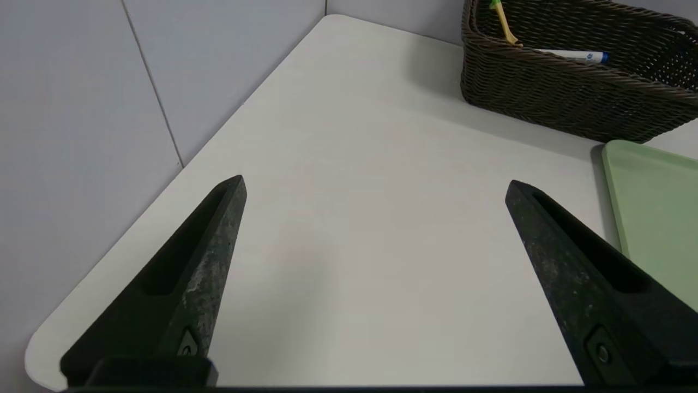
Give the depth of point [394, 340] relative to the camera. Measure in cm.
Approx. 26.0 cm.
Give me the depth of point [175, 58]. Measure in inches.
Approx. 11.7 in.
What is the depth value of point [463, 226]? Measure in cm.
Approx. 33.6 cm.
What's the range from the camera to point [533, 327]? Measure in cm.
Approx. 27.8 cm.
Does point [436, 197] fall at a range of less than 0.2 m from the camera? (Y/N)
N.
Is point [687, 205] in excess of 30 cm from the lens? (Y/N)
Y.
